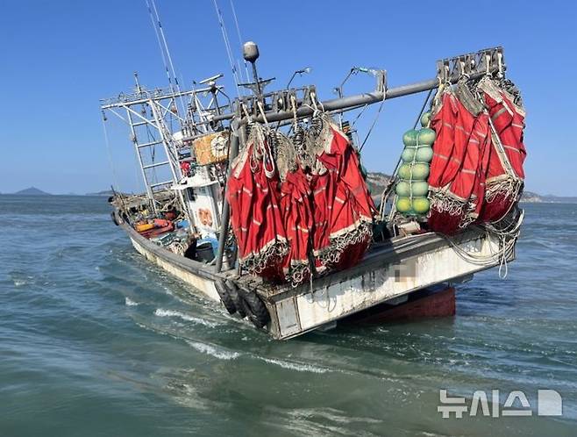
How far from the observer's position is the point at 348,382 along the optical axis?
673cm

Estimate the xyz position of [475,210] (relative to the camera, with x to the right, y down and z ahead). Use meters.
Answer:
(2.95, -0.13, 7.64)

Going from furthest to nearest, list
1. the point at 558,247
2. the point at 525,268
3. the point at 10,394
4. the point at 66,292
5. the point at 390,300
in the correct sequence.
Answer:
the point at 558,247 > the point at 525,268 > the point at 66,292 > the point at 390,300 > the point at 10,394

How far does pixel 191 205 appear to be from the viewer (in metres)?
15.3

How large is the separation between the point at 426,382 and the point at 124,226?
17.9m

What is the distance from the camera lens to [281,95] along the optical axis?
7.30 meters

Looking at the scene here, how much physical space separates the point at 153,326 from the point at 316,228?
4845mm

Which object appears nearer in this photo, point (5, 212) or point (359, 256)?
point (359, 256)

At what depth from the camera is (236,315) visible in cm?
1005

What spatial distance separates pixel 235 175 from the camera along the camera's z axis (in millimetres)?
6781

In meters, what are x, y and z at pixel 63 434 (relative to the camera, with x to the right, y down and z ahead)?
(-2.56, 2.46, 5.52)

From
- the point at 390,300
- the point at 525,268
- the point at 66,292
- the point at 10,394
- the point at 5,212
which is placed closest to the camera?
the point at 10,394

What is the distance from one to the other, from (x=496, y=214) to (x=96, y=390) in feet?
22.2

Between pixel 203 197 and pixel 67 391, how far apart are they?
26.6 feet

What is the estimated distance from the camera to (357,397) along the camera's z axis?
6281 millimetres

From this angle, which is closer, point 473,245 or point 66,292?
point 473,245

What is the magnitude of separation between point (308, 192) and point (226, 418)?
3.13 m

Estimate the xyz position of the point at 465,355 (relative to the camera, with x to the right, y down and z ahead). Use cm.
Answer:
(286, 222, 786)

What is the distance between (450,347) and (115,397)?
5.35m

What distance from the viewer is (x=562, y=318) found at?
10.2 metres

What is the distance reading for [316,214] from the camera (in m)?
6.88

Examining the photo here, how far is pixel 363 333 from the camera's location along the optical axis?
29.0 feet

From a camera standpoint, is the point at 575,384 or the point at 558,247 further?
the point at 558,247
